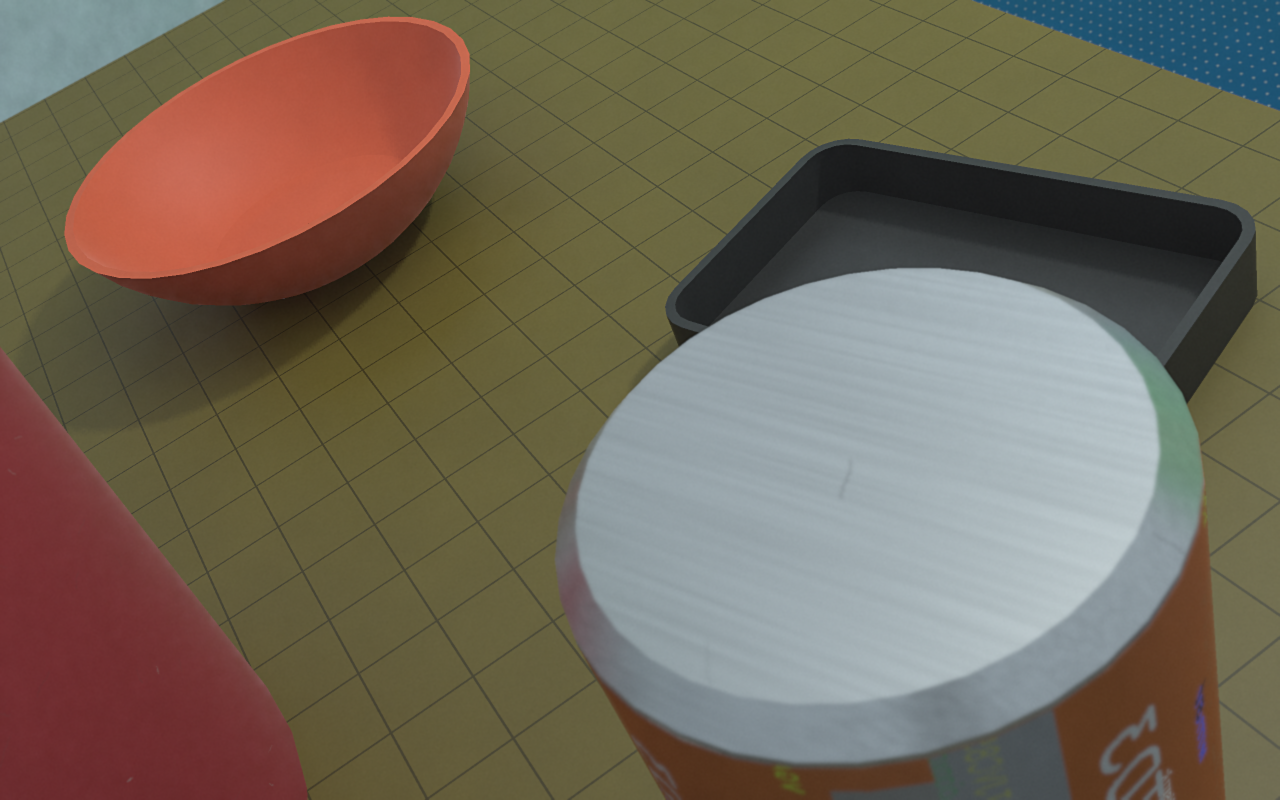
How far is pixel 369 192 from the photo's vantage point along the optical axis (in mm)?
386

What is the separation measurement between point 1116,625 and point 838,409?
0.139ft

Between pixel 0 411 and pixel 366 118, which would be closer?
pixel 0 411

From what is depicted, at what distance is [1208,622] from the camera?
15.1 centimetres

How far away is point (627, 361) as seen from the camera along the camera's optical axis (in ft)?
1.18

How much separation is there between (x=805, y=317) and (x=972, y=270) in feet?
0.57

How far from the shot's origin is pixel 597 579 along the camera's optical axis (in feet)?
0.50

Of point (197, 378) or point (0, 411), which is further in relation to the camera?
point (197, 378)

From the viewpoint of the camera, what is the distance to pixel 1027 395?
0.500ft

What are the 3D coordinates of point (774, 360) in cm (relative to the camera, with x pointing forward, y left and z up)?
(17.0, -1.7, 0.5)

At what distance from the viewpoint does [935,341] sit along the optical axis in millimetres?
163

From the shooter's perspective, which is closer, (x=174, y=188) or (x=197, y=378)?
(x=197, y=378)

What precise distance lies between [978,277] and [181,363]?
0.32 m

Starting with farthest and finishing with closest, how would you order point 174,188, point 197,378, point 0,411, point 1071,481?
point 174,188, point 197,378, point 0,411, point 1071,481

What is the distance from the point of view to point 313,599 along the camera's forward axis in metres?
0.33

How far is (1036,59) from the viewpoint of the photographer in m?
0.40

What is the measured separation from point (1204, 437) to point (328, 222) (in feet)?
0.78

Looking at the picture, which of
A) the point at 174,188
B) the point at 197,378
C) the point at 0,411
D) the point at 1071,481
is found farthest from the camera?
the point at 174,188

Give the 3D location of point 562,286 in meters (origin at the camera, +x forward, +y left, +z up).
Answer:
(0.393, 0.022, 0.033)

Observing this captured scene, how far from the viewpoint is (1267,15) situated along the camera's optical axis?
193.9 centimetres

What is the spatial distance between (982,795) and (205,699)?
166 millimetres

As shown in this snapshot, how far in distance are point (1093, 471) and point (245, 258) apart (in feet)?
0.96

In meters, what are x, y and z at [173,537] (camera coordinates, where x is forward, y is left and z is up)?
(0.365, 0.125, -0.037)
